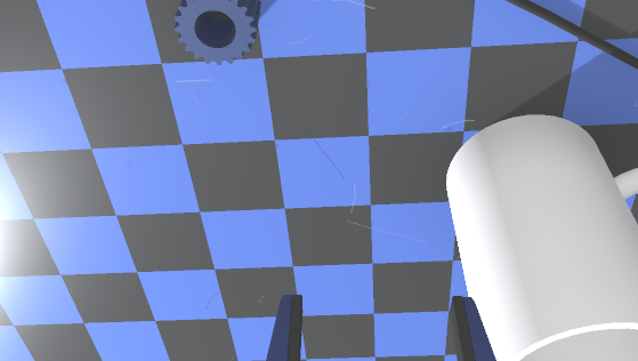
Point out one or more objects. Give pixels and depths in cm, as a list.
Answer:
- mug [584, 275]: 21.4 cm
- gear [212, 30]: 24.7 cm

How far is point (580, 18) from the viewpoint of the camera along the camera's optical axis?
0.827ft

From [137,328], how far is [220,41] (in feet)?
0.701

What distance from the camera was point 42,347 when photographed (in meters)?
0.402

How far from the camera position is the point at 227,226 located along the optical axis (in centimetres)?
33.1

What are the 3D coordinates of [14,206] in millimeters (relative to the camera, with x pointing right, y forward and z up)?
(-152, 324, -13)

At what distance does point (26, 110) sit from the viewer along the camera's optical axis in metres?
0.285

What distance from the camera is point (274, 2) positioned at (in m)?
0.250

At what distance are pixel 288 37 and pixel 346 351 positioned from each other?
21.6 centimetres

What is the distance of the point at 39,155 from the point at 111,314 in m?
0.118

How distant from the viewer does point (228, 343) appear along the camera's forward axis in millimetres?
395

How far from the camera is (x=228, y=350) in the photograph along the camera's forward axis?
0.400 meters

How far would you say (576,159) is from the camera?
26.0 centimetres

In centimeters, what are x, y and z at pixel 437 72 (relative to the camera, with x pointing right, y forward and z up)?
(5.0, 26.9, 4.5)
